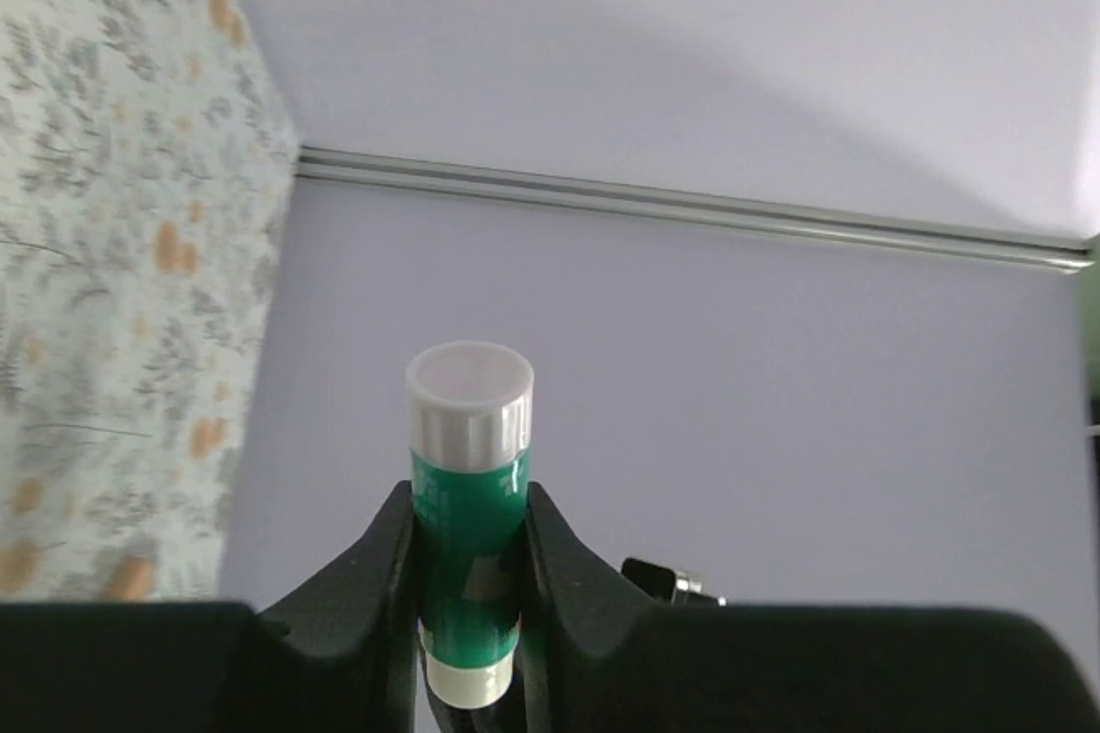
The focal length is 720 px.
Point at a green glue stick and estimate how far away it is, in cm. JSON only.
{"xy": [469, 422], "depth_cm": 10.6}
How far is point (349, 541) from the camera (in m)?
0.802
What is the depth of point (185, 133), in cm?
53.3
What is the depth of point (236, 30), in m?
0.603
